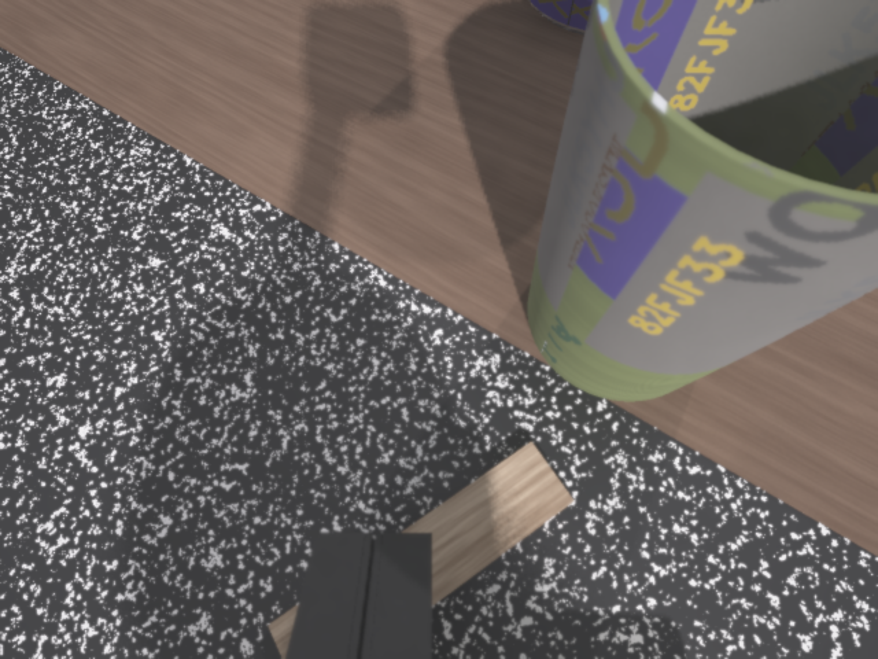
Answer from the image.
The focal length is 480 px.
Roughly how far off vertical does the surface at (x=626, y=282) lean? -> 2 degrees
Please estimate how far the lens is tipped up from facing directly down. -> 22 degrees
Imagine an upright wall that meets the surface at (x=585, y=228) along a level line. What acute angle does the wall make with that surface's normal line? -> 88 degrees
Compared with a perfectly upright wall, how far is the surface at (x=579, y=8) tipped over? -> 0 degrees
